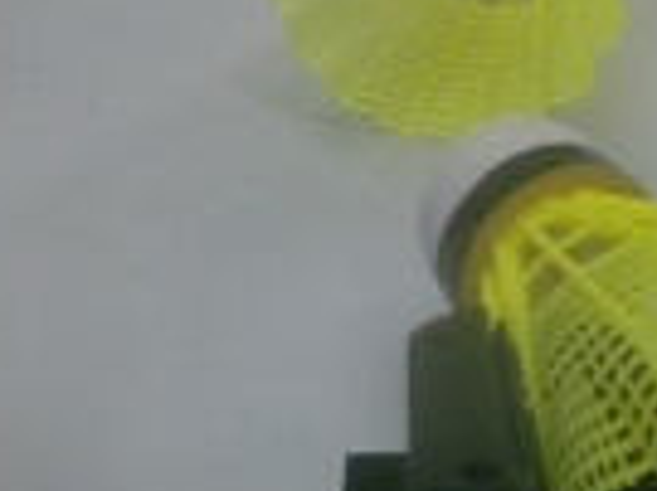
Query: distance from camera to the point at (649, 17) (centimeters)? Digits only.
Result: 21
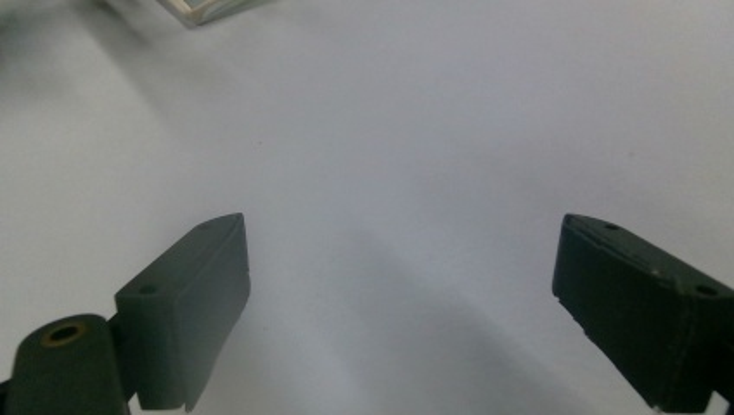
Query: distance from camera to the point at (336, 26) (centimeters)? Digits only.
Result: 26
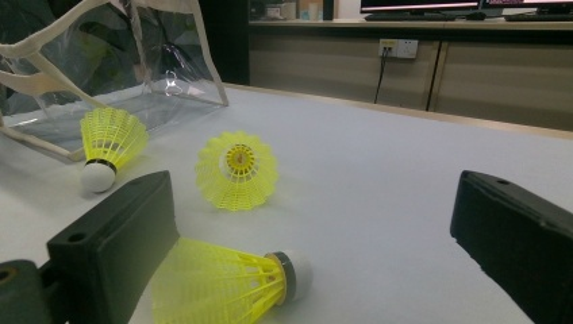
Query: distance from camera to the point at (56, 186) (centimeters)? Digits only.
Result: 28
